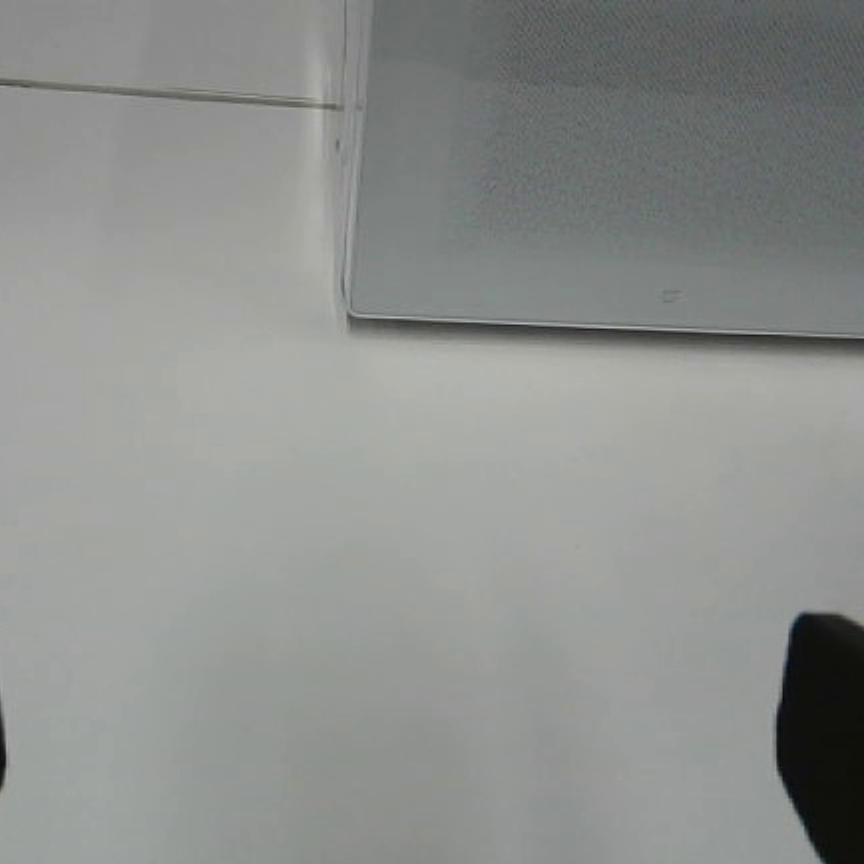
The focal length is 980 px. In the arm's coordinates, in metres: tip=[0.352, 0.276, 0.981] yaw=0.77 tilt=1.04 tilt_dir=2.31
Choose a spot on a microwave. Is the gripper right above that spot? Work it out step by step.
Microwave: at (755, 168)
Going straight down, the gripper lands: below the image
Gap right in the image ≈ 0.173 m
Gap up in the image ≈ 0.319 m
Image right, in the arm's axes = (cos(yaw), sin(yaw)) = (cos(0.77), sin(0.77)) = (0.718, 0.696)
Image up, in the arm's axes = (-sin(yaw), cos(yaw)) = (-0.696, 0.718)
Move = gap right × image right + gap up × image up = 0.173 × (0.718, 0.696) + 0.319 × (-0.696, 0.718) = (-0.098, 0.349) m
Goal = tip + move = (0.352, 0.276) + (-0.098, 0.349) = (0.254, 0.625) m
Distance to move = √((-0.098)² + 0.349²) = 0.362 m
Lined up (within 0.02 m)? 0.362 ≥ 0.02, so no
